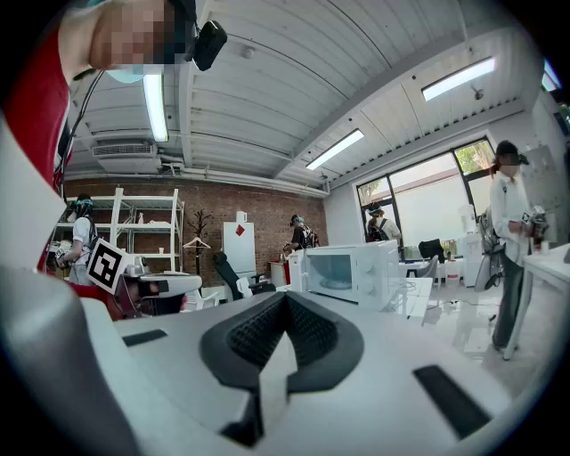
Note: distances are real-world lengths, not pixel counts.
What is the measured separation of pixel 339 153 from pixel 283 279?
276.1 centimetres

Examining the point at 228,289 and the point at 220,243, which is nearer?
the point at 228,289

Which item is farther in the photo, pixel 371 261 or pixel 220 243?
pixel 220 243

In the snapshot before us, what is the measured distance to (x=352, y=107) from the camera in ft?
4.269

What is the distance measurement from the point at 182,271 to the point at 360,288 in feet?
9.043

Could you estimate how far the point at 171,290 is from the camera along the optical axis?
0.519 feet

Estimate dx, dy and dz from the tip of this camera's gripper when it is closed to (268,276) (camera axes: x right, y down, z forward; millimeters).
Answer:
(-389, 1060, 2764)

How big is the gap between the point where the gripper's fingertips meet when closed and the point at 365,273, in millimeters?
457

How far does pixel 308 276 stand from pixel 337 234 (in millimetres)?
3307

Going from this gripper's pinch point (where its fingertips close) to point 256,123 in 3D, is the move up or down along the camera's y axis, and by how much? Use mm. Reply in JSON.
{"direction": "up", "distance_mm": 1605}

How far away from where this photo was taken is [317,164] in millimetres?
2337

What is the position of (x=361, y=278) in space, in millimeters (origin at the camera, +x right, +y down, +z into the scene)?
(278, 194, 448)

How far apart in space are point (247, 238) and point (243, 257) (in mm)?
331

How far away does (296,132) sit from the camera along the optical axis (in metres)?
1.973

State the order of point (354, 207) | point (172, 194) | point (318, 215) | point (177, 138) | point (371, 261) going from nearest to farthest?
point (371, 261) → point (177, 138) → point (172, 194) → point (354, 207) → point (318, 215)

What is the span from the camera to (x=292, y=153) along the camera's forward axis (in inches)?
95.88

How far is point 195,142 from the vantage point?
1.850 metres

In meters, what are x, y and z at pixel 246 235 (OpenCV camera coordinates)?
(-0.675, 0.156, 2.214)

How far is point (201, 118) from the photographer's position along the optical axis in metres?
1.443

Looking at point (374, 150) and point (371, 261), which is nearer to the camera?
point (371, 261)

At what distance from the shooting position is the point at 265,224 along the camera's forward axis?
3.092 meters

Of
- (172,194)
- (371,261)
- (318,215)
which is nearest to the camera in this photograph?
(371,261)

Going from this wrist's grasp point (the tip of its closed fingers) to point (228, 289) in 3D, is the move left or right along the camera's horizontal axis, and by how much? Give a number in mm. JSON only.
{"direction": "left", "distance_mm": 1001}

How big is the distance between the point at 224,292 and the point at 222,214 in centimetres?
155.7

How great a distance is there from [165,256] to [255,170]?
2.490m

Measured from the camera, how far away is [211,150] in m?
2.127

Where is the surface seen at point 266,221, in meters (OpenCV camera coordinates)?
(-0.459, -0.116, 3.121)
